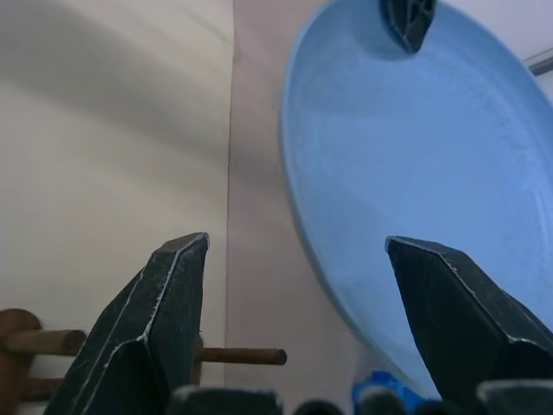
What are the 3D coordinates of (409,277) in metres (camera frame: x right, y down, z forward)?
(0.036, 0.018, 0.089)

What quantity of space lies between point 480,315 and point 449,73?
16.1cm

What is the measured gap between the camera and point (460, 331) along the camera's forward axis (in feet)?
0.220

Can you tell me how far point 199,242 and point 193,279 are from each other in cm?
1.1

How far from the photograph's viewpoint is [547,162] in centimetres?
18.9

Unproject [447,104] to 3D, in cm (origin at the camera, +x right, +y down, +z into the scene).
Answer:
(9.8, -5.7, 18.5)

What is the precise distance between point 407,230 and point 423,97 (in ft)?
0.251

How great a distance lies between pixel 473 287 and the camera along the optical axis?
68 mm

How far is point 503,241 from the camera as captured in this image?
0.186 meters

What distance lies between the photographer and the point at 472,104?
0.189 metres

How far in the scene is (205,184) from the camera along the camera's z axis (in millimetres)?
305

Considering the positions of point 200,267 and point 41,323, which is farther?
point 41,323

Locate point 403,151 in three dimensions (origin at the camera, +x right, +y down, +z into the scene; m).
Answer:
(0.068, -0.028, 0.172)

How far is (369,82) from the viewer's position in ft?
0.529

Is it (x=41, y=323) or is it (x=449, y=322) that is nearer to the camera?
(x=449, y=322)

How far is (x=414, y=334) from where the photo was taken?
8.5 cm

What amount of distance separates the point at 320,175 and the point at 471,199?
0.108m

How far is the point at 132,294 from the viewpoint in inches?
2.62

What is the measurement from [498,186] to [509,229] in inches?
0.99

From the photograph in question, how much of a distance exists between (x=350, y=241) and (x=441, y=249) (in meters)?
0.049

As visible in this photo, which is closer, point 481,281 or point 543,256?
point 481,281
